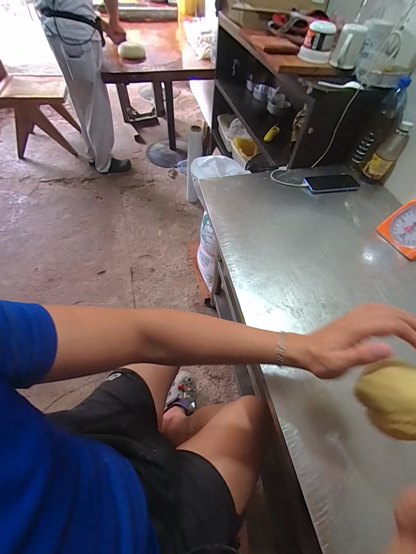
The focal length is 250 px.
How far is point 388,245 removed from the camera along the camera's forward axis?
68.0 cm

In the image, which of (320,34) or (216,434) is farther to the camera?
(320,34)

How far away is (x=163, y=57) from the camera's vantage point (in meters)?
1.624

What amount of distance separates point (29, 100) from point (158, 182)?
0.961 metres

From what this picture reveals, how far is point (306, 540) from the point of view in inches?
33.13

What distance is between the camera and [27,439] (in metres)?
0.218

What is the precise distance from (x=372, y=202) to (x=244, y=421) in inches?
28.58

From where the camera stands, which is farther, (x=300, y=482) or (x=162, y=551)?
(x=162, y=551)

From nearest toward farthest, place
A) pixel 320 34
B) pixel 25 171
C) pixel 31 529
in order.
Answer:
1. pixel 31 529
2. pixel 320 34
3. pixel 25 171

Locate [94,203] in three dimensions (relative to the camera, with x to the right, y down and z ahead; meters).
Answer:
(-0.823, -0.533, 1.800)

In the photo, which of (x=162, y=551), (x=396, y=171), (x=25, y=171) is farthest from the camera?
(x=25, y=171)

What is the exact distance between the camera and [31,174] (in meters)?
1.901

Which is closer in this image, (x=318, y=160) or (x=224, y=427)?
(x=224, y=427)

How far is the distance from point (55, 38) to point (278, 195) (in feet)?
4.457

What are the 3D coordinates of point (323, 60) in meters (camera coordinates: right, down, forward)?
(0.342, -0.644, 0.739)

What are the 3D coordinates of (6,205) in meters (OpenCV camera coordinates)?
(-1.353, -0.479, 1.675)

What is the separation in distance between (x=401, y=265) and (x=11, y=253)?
1.889 m

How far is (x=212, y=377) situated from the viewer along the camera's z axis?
120.2 cm

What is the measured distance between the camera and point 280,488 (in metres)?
0.933

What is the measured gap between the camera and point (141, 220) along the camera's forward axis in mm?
1723

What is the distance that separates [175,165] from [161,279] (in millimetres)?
1154

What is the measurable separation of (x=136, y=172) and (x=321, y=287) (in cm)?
195.2

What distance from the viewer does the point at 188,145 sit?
2141 mm
